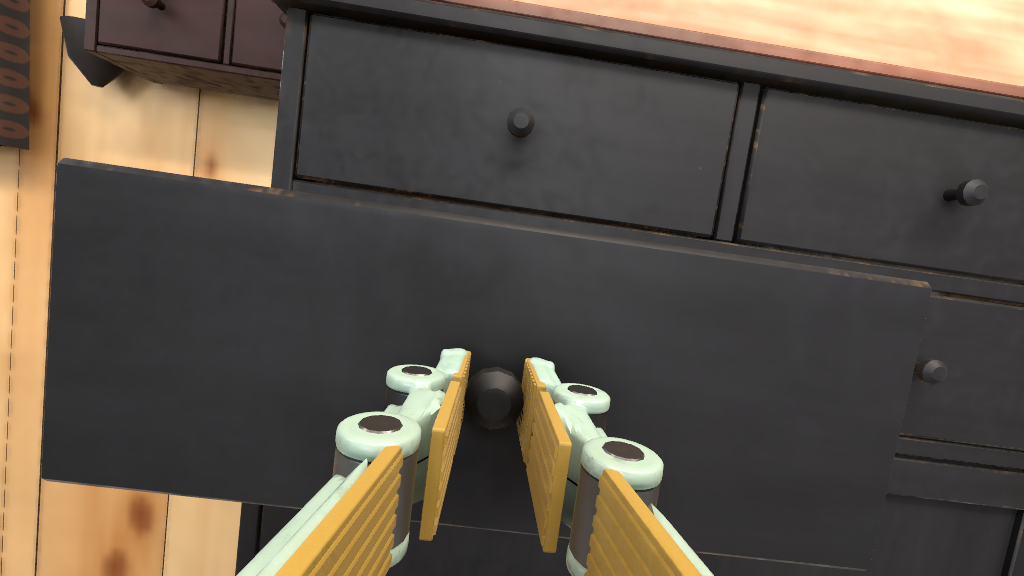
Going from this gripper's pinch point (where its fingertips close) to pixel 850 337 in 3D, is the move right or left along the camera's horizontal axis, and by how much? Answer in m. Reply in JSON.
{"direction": "right", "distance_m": 0.175}

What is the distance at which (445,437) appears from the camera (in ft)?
0.41

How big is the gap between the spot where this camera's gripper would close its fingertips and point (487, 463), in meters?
0.05

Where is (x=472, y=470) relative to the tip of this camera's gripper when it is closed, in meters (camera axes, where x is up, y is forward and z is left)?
(-0.041, 0.037, 0.012)

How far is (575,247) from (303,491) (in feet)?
0.58

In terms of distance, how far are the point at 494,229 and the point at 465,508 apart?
13.9 cm

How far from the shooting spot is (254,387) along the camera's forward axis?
0.22 metres

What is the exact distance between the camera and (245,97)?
3.021 ft

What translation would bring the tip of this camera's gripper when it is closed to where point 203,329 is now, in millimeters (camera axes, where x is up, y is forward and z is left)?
(29, 25, 137)

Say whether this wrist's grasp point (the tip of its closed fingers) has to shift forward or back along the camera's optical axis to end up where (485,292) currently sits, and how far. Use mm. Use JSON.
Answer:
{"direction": "forward", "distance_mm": 28}

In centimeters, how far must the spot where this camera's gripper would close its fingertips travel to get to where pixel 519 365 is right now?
3.6

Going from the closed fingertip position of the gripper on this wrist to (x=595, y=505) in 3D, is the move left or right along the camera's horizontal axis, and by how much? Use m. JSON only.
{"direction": "right", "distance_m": 0.028}

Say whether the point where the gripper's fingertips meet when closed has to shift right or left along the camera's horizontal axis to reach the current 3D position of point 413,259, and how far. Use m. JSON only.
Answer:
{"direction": "left", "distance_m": 0.039}

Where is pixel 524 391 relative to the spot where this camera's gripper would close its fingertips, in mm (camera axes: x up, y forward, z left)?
(4, 9, -13)

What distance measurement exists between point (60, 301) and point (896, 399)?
406 mm

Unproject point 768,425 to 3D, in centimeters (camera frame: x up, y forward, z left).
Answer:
(-6.9, 23.4, -12.9)

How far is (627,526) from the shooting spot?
0.10 meters

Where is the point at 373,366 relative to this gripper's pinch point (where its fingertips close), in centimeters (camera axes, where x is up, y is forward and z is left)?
(1.1, 3.0, 5.9)

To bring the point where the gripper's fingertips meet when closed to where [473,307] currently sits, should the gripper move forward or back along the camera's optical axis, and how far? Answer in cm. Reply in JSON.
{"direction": "forward", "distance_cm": 2.9}

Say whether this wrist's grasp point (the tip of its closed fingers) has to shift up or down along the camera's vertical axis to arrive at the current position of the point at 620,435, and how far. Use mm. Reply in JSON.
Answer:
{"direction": "down", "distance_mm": 24}
